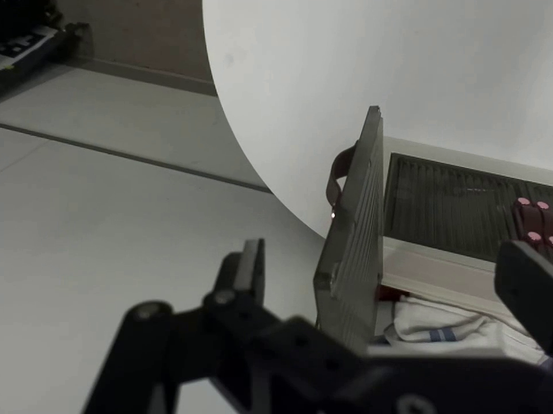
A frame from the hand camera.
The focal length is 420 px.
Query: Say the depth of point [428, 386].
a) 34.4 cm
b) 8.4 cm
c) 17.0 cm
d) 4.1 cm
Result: b) 8.4 cm
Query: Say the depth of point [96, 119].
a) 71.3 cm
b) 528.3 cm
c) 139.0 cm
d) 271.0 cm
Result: c) 139.0 cm
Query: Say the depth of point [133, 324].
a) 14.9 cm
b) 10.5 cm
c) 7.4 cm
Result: b) 10.5 cm
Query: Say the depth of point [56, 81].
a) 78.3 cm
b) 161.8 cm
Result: b) 161.8 cm
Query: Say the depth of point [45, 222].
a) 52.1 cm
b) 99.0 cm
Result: b) 99.0 cm
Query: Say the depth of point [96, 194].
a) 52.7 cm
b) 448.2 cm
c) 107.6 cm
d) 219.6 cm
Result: c) 107.6 cm
